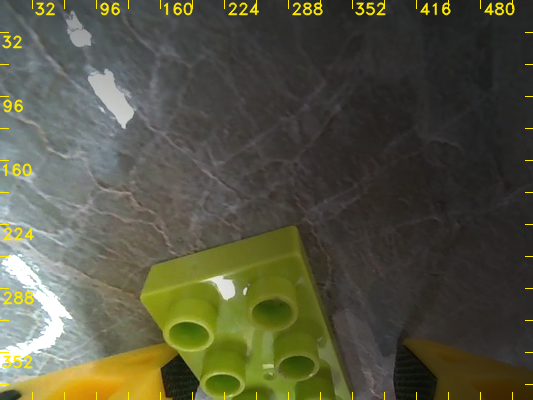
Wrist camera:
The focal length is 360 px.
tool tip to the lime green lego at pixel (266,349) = 2.0 cm
